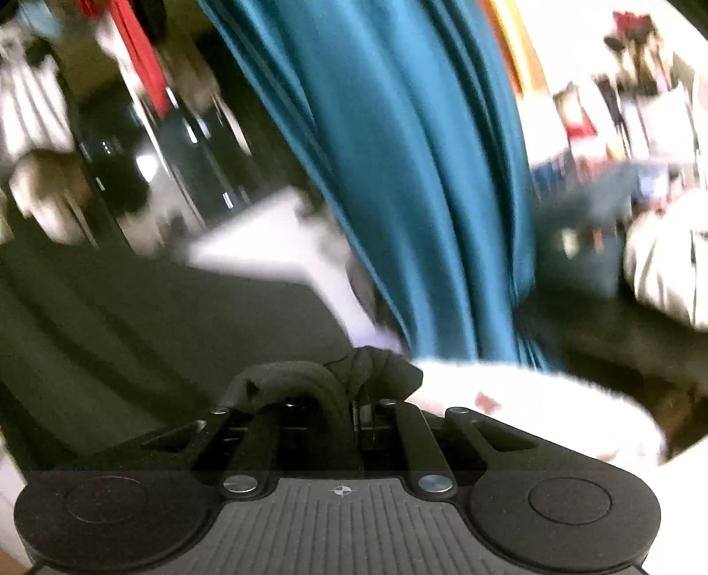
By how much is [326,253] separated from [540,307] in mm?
1639

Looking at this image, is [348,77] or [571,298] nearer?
[348,77]

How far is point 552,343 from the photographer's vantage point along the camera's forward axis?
56.4cm

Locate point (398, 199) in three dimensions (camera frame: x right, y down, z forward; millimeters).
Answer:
(83, -147, 421)

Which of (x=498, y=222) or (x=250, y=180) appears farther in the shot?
(x=250, y=180)

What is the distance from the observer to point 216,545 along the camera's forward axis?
0.041 metres

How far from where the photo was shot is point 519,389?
494mm

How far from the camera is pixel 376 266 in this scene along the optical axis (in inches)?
21.15

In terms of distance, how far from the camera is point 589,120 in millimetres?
432

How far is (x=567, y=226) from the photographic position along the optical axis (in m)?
0.413

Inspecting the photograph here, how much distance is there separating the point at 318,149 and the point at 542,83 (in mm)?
514

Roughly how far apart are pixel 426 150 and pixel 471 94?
111mm

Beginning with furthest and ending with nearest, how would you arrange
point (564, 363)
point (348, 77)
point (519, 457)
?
point (564, 363) → point (348, 77) → point (519, 457)

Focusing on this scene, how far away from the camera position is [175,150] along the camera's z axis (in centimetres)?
154.7

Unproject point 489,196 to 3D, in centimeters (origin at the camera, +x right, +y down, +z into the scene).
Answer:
(21.5, -15.9, 41.2)

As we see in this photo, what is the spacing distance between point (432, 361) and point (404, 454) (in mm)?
612

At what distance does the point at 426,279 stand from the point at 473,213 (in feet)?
0.453

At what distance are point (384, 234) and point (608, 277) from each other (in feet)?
1.232

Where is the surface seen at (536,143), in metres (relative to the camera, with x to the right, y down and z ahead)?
(0.374, -0.311, 0.476)

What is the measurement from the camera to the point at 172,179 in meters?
1.590

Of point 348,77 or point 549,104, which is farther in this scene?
point 549,104

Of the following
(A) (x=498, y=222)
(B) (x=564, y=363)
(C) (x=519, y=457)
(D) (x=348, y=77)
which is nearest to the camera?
(C) (x=519, y=457)

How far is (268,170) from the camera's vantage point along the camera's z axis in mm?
1760
